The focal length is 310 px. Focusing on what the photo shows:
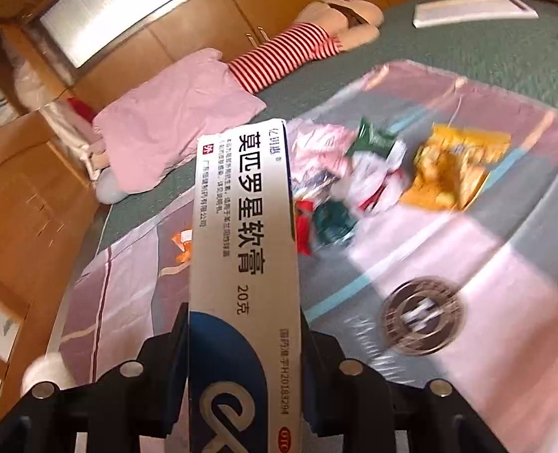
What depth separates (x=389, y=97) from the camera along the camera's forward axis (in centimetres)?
55.0

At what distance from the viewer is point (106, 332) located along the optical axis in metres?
0.444

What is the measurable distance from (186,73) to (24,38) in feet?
2.837

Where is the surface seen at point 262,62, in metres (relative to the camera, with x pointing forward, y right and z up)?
(0.945, -0.042, 0.560)

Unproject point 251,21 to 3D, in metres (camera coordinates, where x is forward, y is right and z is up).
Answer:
(1.149, -0.096, 0.918)

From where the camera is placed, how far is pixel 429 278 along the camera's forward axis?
274mm

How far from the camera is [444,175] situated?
30.8 centimetres

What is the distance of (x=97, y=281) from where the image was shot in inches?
23.12

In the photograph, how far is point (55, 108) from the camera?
2.849 feet

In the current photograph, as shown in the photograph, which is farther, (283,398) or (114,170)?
(114,170)

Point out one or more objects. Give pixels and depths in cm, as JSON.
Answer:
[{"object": "long ointment box", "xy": [241, 269], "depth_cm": 10.7}]

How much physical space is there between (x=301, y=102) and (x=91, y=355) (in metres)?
0.730

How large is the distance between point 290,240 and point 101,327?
50.5 cm

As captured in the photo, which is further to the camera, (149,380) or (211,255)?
(211,255)

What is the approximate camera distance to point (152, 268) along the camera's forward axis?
51.4 centimetres

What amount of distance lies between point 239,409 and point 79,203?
0.972 meters

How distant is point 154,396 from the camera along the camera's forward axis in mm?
67

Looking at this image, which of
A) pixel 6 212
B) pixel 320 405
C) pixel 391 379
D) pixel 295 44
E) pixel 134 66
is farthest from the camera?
pixel 134 66
